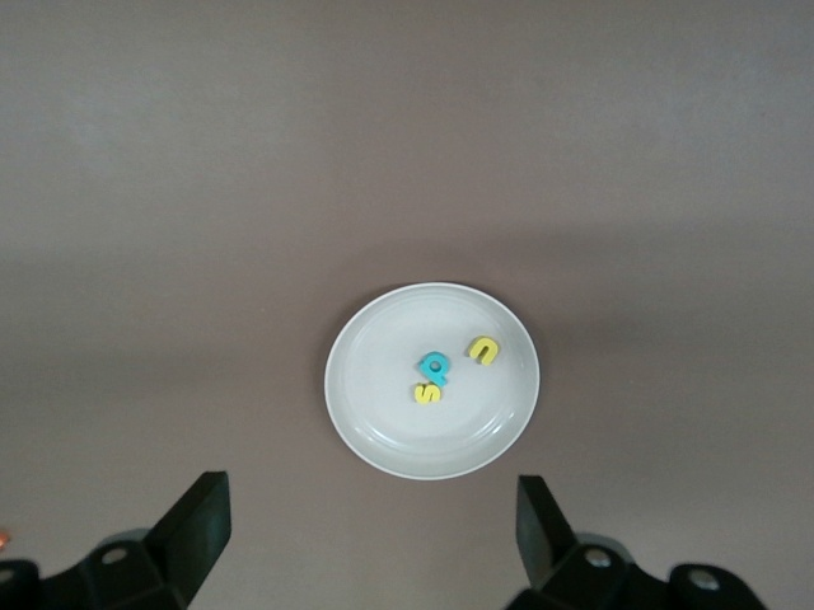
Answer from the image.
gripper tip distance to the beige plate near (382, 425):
326 mm
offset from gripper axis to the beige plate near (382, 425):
14 mm left and 93 mm down
